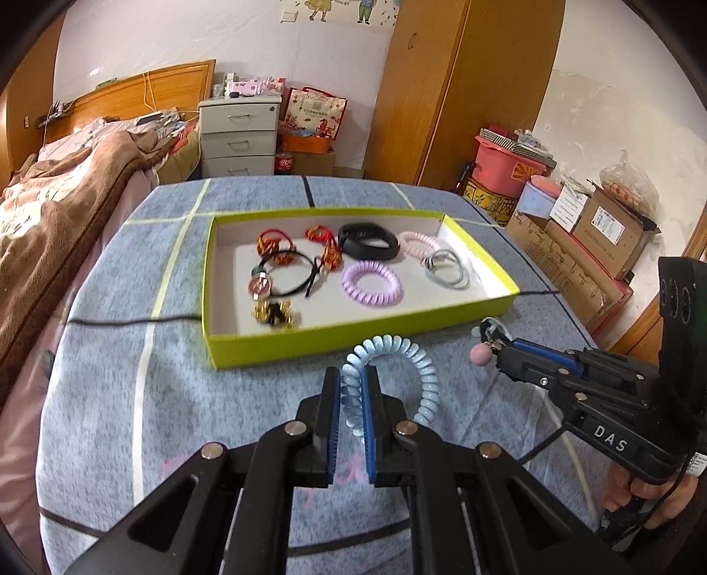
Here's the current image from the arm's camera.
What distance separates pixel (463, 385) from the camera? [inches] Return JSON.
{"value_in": 7.4}
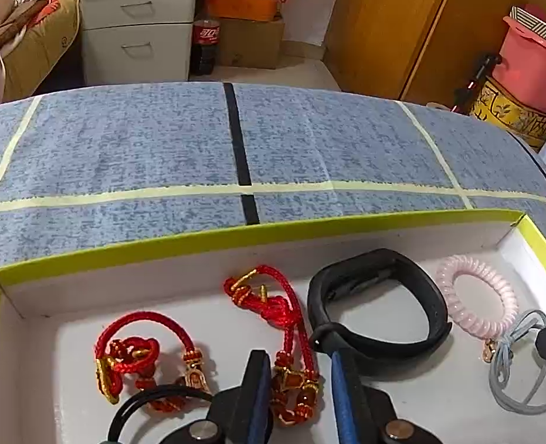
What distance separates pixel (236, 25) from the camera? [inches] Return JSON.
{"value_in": 50.3}
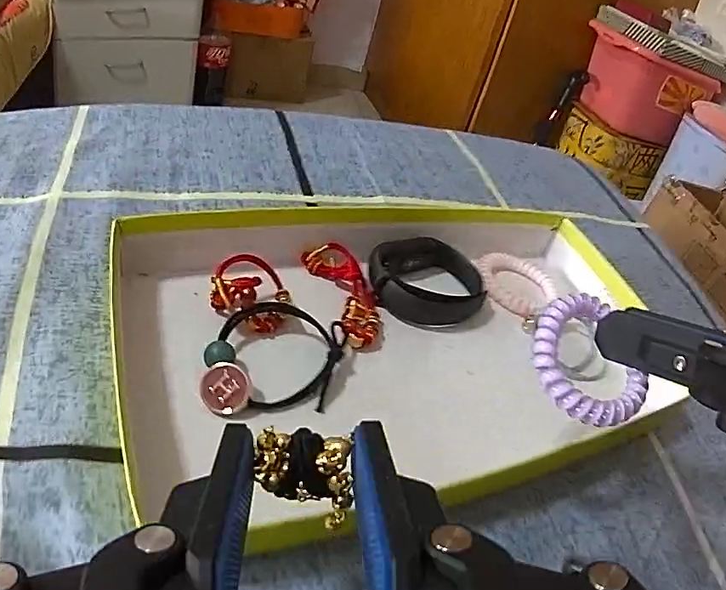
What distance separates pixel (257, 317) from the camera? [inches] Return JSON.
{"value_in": 8.9}
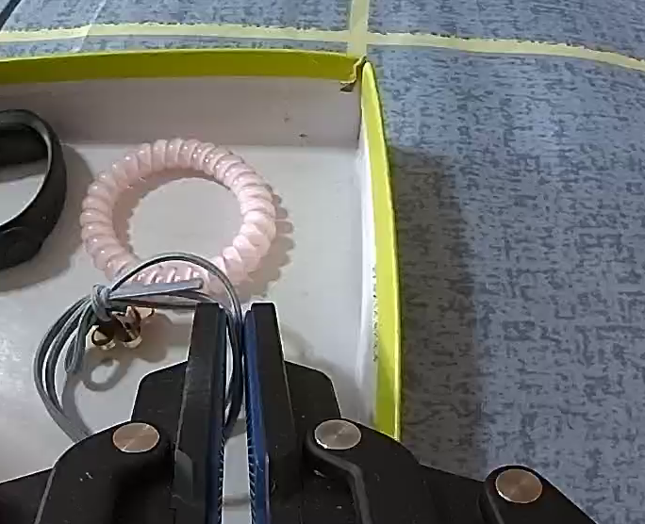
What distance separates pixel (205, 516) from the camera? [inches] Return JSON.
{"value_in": 2.8}
